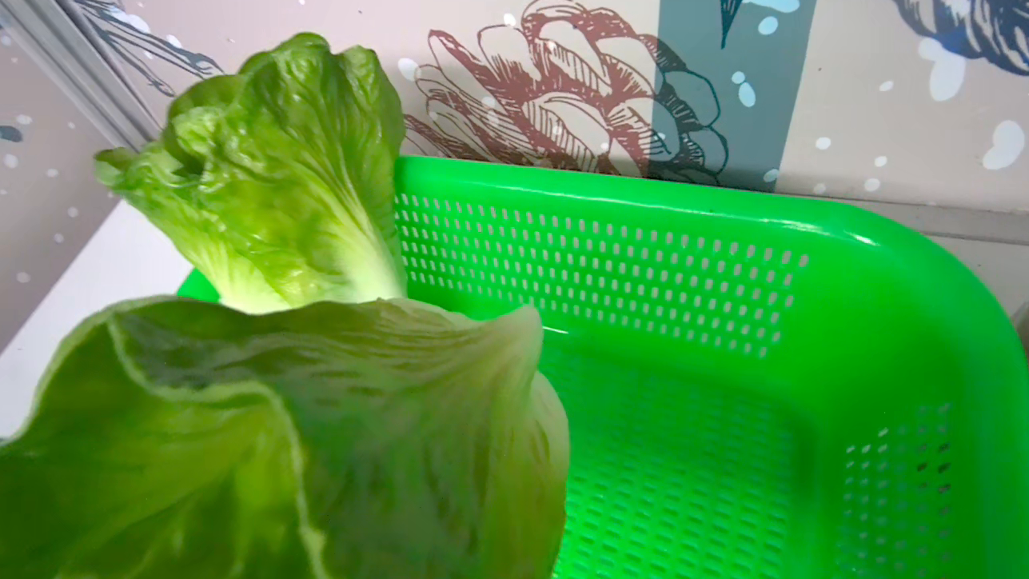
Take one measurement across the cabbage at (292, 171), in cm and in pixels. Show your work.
Actual size: about 13.5 cm
Endpoints: (114, 191), (394, 161)
Size in pixels = sqrt((394 - 114)^2 + (191 - 161)^2) = 282 px
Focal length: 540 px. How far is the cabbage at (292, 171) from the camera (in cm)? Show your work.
Depth = focal length * actual size / size in pixels = 540 * 13.5 / 282 = 25.9 cm
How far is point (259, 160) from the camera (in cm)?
23.6
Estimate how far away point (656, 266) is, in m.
0.280
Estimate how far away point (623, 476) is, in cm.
29.0
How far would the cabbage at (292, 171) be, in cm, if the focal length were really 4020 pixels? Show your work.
Depth = focal length * actual size / size in pixels = 4020 * 13.5 / 282 = 192.4 cm
